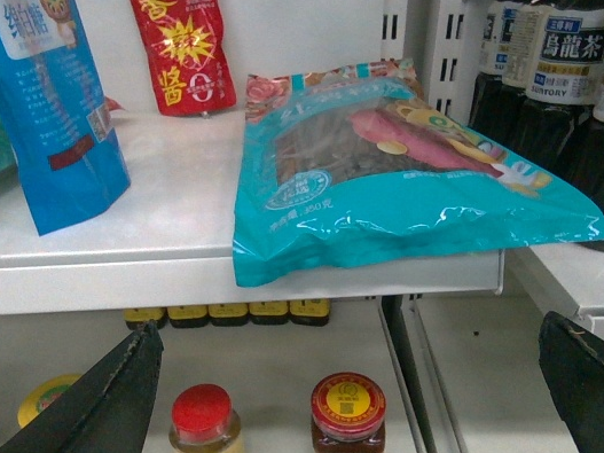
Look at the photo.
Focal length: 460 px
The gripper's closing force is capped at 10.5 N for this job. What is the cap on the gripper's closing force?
10.5 N

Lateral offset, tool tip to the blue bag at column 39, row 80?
left by 16.4 centimetres

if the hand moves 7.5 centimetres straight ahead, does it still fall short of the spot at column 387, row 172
yes

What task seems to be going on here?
Picking or stocking items on store shelves

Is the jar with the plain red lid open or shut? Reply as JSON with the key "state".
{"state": "shut"}

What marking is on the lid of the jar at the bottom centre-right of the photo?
A square QR-like code

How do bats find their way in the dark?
Many bats make high-pitched calls and listen for the echoes.

